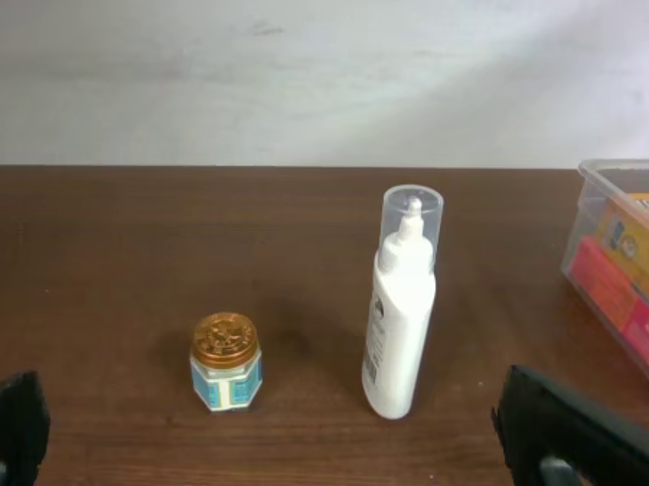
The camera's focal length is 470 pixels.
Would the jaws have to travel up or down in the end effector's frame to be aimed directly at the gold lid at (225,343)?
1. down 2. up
1.
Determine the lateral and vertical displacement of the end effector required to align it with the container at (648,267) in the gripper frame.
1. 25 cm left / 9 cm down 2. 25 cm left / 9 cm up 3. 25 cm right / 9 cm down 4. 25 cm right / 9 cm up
3.
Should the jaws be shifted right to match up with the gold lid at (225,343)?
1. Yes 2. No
2.
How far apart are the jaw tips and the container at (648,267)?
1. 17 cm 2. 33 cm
2.
